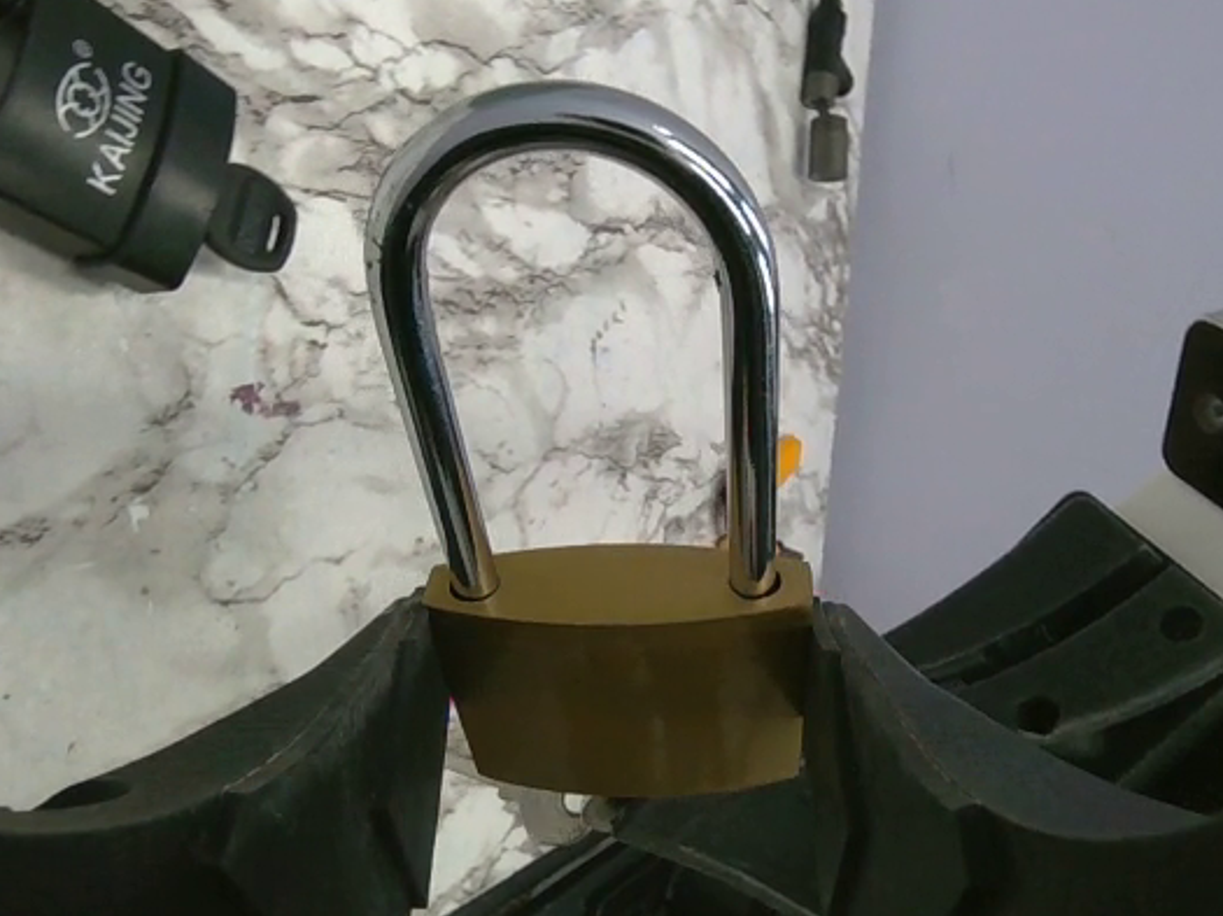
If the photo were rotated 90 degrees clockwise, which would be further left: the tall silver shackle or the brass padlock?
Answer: the brass padlock
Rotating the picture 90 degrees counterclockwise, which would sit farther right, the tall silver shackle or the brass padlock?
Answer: the brass padlock
